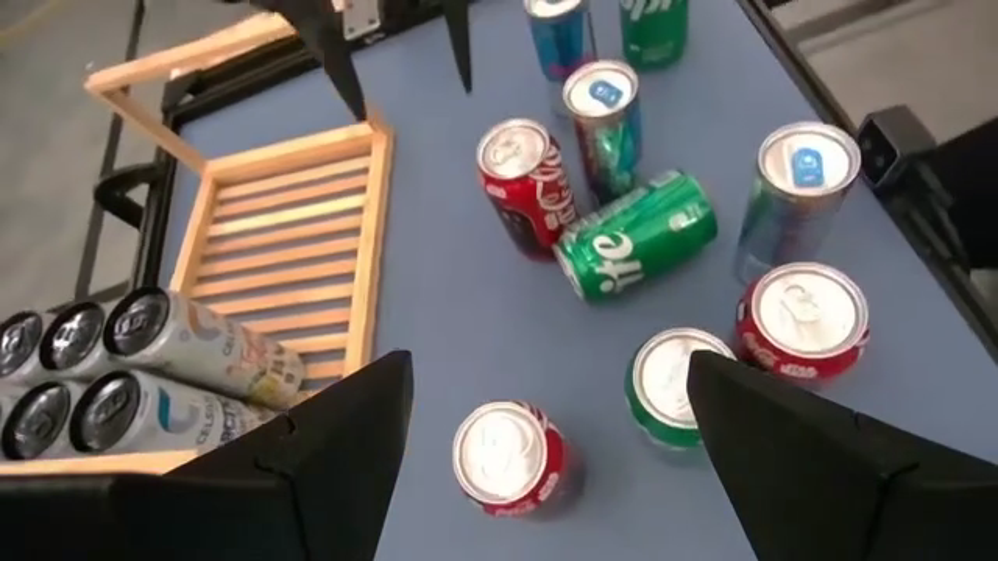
From the camera's view, relative to the red can at [510, 457], the green can at [672, 382] is on the right.
Gripper direction (vertical, image) to get away from the green can at [672, 382]: up.
